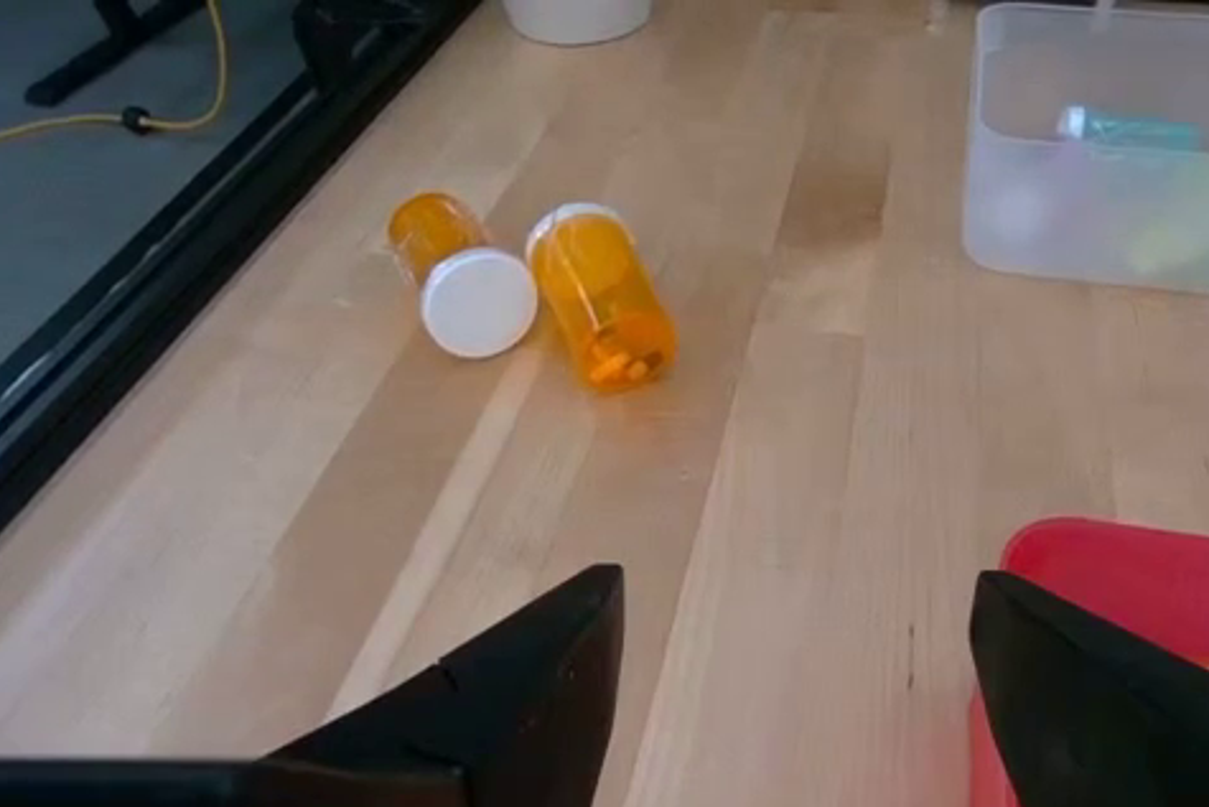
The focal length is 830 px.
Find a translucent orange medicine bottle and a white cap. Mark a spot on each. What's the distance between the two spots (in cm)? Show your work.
Translucent orange medicine bottle: at (594, 281), depth: about 31.5 cm
White cap: at (479, 296), depth: about 31.9 cm
Offset in the image plane: about 4.6 cm
Depth offset = 31.9 - 31.5 = 0.4 cm
Total distance = sqrt(offset in the image plane^2 + depth offset^2) = sqrt(4.6^2 + 0.4^2) = 4.6 cm
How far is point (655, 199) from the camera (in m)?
0.409
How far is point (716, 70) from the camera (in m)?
0.494
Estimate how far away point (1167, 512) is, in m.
0.288
